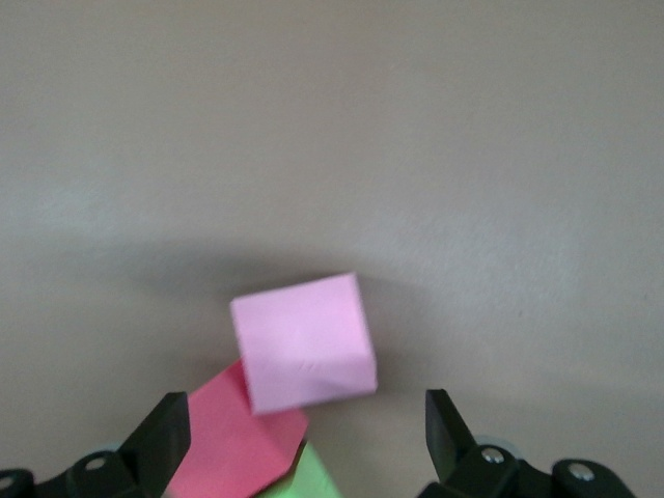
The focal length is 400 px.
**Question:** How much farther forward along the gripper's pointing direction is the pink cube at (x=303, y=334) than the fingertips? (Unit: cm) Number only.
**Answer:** 4.5

